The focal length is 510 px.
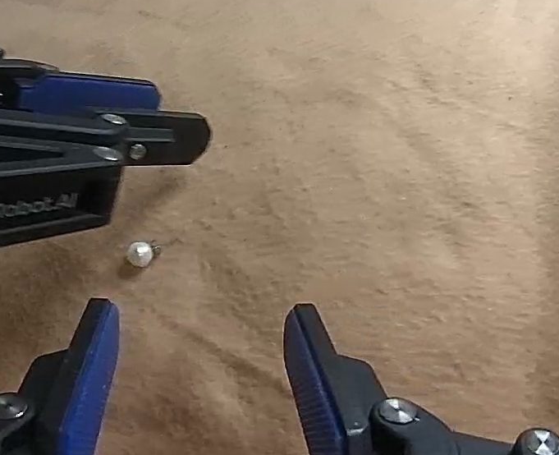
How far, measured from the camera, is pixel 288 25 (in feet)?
0.754

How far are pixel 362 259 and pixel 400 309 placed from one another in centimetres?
2.2

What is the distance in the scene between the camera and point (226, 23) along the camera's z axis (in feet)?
0.768

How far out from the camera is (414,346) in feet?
0.498

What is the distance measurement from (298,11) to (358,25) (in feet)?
0.103

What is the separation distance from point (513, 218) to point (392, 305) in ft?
0.188

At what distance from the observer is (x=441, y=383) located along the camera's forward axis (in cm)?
14.6

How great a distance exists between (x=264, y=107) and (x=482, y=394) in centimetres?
13.7

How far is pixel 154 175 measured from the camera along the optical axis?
192 millimetres

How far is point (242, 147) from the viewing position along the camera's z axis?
195 millimetres

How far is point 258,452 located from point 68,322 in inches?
3.09

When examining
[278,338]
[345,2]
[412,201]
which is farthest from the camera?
[345,2]

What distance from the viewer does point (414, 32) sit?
0.732ft

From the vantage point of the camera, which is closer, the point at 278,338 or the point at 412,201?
the point at 278,338

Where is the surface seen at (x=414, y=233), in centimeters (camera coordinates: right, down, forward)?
(4.7, 0.3, 17.1)

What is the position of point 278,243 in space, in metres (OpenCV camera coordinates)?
(0.000, 0.005, 0.173)

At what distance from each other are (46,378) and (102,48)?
7.60 inches

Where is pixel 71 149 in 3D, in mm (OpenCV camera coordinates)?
(-49, -18, 111)

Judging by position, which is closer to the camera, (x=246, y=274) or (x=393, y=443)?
(x=393, y=443)

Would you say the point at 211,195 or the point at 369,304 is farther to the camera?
the point at 211,195

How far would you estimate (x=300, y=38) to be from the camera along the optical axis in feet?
0.737

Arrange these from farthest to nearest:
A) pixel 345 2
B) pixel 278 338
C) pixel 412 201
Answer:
pixel 345 2
pixel 412 201
pixel 278 338

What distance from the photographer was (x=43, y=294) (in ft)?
0.553
